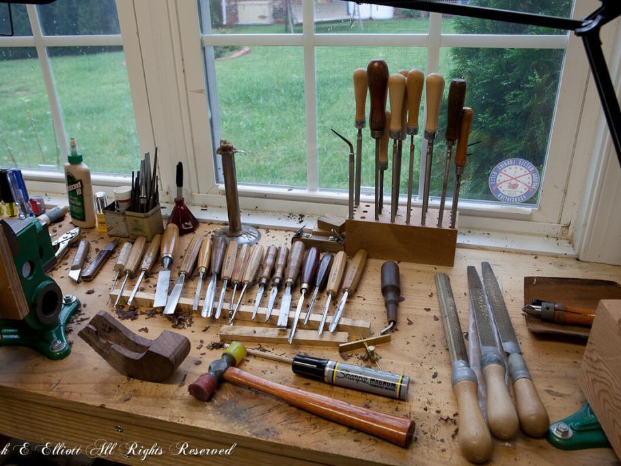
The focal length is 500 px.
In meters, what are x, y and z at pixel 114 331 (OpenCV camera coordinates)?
(-0.34, 0.17, 0.86)

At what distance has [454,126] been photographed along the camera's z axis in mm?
1029

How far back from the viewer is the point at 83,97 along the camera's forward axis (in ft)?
4.83

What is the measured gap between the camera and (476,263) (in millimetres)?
1165

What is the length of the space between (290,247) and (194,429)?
1.69 ft

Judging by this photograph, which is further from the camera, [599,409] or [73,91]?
[73,91]

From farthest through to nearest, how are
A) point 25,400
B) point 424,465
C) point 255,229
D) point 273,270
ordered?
1. point 255,229
2. point 273,270
3. point 25,400
4. point 424,465

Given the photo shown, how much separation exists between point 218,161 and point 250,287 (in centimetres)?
50

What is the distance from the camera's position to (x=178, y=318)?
3.28 feet

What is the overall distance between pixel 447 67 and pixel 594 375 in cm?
75

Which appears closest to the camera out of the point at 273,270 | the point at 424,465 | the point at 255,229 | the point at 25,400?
the point at 424,465

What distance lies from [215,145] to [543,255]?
0.90 m

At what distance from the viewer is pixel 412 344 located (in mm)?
907

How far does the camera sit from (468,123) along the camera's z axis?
102 cm

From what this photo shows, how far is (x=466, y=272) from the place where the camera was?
1123 mm

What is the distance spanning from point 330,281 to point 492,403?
42 centimetres

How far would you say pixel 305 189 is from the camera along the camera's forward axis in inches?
56.2

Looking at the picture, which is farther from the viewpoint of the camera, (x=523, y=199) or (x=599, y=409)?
(x=523, y=199)

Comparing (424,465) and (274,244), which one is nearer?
(424,465)

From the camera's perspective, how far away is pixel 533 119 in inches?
47.0

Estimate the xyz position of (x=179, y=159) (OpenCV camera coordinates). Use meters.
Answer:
(-0.38, -0.21, 1.43)

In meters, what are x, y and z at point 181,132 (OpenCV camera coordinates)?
(-0.36, -0.28, 1.39)

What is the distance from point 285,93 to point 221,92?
19 centimetres
